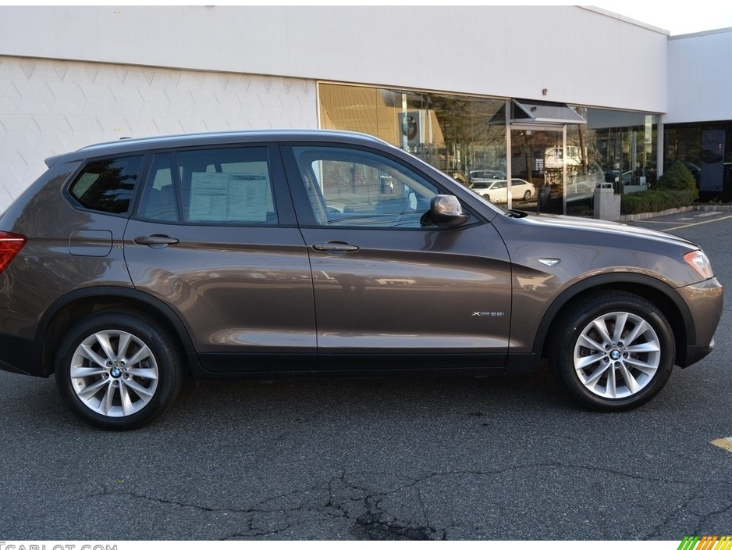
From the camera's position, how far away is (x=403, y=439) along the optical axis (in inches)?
158

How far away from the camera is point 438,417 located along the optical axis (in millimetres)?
4353

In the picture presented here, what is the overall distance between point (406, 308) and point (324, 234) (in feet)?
2.23

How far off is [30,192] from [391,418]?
2747 mm

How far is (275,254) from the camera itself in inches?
161

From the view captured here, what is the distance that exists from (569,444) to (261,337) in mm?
1930

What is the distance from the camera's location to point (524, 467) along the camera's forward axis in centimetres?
362

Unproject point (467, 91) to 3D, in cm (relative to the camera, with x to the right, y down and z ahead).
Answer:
(215, -391, 1430)

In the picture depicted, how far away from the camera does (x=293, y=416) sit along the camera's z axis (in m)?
4.47

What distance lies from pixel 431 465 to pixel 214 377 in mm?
1480

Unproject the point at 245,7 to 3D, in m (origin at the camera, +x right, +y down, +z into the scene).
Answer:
(-1.88, -4.17, 10.45)

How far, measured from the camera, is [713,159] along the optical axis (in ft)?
72.5

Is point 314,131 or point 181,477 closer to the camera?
point 181,477

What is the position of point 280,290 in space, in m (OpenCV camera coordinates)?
(-0.52, 0.09, 4.08)

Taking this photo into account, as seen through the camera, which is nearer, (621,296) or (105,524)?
(105,524)

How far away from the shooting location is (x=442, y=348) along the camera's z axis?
4.15m

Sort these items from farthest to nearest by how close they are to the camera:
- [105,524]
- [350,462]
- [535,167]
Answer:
[535,167] → [350,462] → [105,524]

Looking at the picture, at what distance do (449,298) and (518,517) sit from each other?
1.41 m

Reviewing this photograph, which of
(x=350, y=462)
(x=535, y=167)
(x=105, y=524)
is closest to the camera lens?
(x=105, y=524)

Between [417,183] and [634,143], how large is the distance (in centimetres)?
1949

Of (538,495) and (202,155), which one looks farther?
(202,155)

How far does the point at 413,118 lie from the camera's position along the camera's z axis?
13274mm

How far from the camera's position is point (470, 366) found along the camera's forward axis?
4213mm
